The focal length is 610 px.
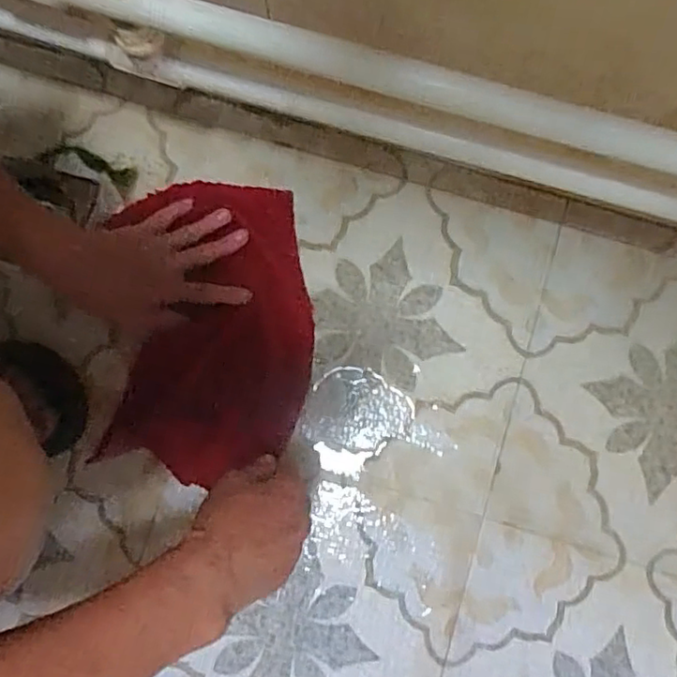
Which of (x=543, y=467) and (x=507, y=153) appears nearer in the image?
(x=507, y=153)

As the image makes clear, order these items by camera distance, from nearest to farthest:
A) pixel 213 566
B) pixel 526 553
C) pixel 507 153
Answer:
pixel 213 566 < pixel 507 153 < pixel 526 553

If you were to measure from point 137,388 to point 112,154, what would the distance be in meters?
0.239

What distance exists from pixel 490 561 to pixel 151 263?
419mm

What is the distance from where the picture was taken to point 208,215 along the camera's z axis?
59.0 centimetres

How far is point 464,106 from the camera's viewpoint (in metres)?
0.410

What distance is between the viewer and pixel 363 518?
58.0 cm

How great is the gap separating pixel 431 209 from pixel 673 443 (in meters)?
0.323

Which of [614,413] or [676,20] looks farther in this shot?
[614,413]

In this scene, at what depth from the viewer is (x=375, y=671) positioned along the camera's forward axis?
1.848 ft

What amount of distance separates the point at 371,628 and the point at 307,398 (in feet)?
0.725

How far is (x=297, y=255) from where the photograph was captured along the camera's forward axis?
23.96 inches

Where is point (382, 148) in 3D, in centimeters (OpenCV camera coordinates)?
(4.4, -19.2, 62.1)

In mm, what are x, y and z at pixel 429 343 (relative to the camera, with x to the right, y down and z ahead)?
(89, 5, 600)

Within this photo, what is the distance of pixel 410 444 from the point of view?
58.8cm

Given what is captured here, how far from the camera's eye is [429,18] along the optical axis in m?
0.424

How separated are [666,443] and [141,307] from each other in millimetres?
511

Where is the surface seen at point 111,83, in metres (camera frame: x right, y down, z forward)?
(-0.233, -0.261, 0.628)

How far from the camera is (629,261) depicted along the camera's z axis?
60.2 cm

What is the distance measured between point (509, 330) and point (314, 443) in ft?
0.721

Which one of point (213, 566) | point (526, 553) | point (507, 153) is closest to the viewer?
point (213, 566)

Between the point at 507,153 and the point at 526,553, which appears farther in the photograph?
the point at 526,553

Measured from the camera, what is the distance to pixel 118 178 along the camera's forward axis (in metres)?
0.619
